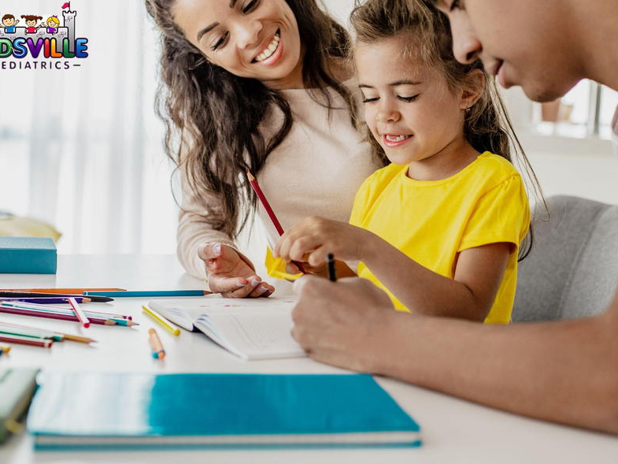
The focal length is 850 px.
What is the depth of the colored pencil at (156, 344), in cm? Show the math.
Opposite edges: (152, 328), (160, 360)
Physical span parallel to the image plane ≈ 3.4 cm
Span in the image = √((160 - 152)² + (360 - 328)²) = 33 px
Distance from the camera = focal length × physical span / span in the image = 850 × 3.4 / 33 = 87.6 cm
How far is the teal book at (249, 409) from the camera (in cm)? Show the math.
Opposite edges: (27, 414), (410, 417)
Physical span parallel to the image plane ≈ 28.8 cm
Span in the image = √((410 - 27)² + (417 - 414)²) = 383 px
Distance from the camera = focal length × physical span / span in the image = 850 × 28.8 / 383 = 63.9 cm
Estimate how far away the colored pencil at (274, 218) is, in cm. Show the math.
Opposite edges: (246, 172), (307, 273)
Physical span parallel to the image plane ≈ 18.7 cm
Span in the image = √((307 - 246)² + (273 - 172)²) = 118 px
Distance from the camera = focal length × physical span / span in the image = 850 × 18.7 / 118 = 134.7 cm
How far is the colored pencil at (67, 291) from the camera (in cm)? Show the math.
Opposite edges: (0, 290), (126, 290)
Physical span parallel to the image plane ≈ 18.8 cm
Span in the image = 126 - 0 = 126 px
Distance from the camera = focal length × physical span / span in the image = 850 × 18.8 / 126 = 126.8 cm
